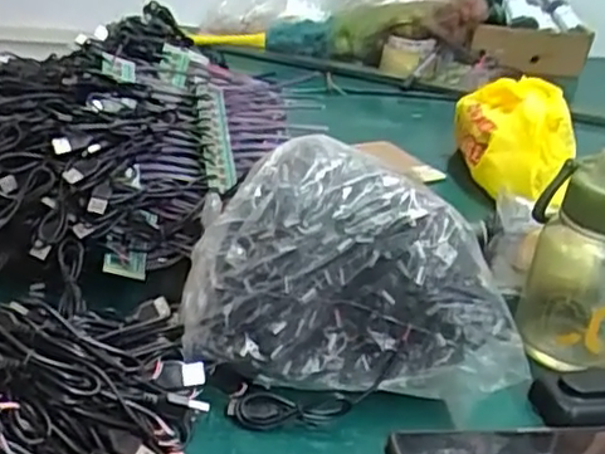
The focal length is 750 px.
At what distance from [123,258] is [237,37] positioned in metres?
0.721

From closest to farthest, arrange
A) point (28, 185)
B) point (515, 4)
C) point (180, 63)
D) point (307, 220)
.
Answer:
point (307, 220), point (28, 185), point (180, 63), point (515, 4)

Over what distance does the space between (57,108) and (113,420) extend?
304 mm

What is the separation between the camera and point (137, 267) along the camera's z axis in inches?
23.08

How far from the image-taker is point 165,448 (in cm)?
42.3

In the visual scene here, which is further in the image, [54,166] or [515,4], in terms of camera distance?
[515,4]

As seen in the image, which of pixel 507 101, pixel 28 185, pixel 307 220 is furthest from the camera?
pixel 507 101

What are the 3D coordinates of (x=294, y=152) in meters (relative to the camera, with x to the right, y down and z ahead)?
(-0.006, -0.054, 0.543)

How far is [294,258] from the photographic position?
500 millimetres

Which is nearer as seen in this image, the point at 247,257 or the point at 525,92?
the point at 247,257

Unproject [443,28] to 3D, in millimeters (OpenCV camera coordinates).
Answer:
(220, -311, 1194)

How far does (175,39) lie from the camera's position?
0.836m

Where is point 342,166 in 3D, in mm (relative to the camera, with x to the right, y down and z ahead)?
(28, -43, 535)

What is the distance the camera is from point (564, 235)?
610mm

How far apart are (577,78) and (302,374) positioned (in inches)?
37.56

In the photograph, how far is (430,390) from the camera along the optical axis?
0.529m

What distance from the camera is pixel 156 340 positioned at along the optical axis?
49.1 centimetres

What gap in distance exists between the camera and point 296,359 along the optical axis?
521 millimetres

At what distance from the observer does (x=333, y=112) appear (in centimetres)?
114.7

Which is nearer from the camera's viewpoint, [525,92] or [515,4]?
[525,92]

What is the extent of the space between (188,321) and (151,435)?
0.341 ft

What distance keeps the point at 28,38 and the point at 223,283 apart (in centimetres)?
88.8

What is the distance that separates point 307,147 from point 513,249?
0.788ft
